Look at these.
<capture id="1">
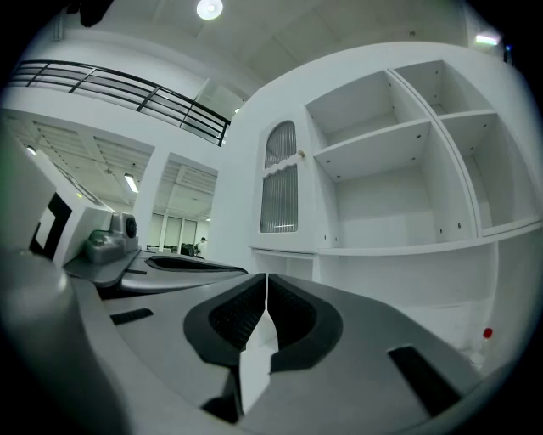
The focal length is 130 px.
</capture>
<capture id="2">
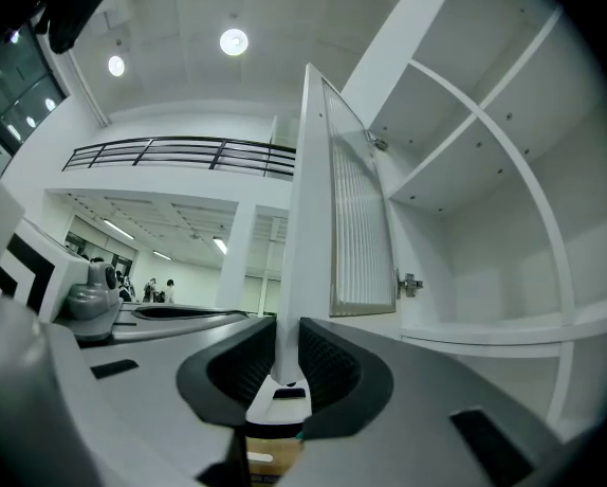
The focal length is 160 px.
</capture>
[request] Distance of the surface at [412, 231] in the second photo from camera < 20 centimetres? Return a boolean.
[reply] False
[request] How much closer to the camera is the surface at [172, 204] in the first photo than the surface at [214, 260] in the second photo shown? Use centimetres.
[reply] 90.2 centimetres
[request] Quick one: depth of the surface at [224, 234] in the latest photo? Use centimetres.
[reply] About 322.5 centimetres
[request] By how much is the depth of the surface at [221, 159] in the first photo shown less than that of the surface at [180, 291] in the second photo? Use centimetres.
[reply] 226.6 centimetres
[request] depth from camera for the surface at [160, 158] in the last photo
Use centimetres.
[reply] About 202.8 centimetres
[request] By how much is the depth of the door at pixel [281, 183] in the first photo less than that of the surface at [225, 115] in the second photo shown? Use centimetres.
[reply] 231.6 centimetres
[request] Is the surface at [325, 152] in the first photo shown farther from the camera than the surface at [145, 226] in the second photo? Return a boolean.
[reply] False
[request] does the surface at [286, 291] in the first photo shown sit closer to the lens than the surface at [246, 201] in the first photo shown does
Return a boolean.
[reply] True
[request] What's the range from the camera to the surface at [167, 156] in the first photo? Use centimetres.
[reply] About 138.8 centimetres
